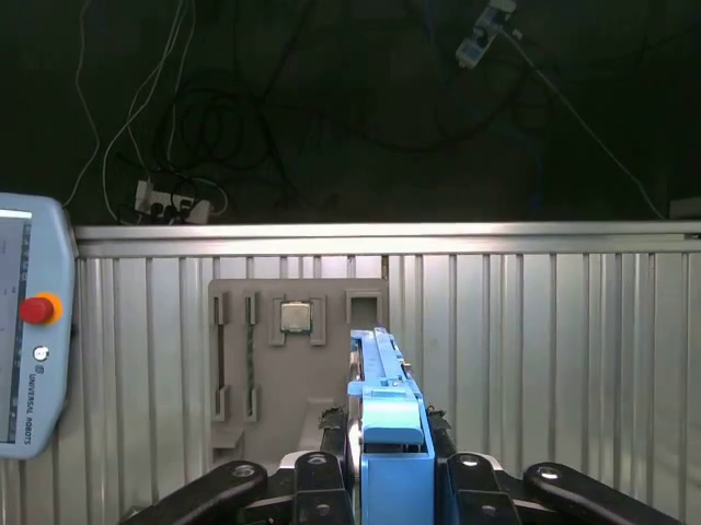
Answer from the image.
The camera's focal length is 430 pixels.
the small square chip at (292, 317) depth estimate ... 488 millimetres
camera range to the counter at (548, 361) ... 511 millimetres
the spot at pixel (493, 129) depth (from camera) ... 1319 millimetres
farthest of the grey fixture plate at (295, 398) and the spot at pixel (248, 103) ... the spot at pixel (248, 103)
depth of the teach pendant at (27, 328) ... 471 millimetres
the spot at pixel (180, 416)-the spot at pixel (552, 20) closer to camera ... the spot at pixel (180, 416)
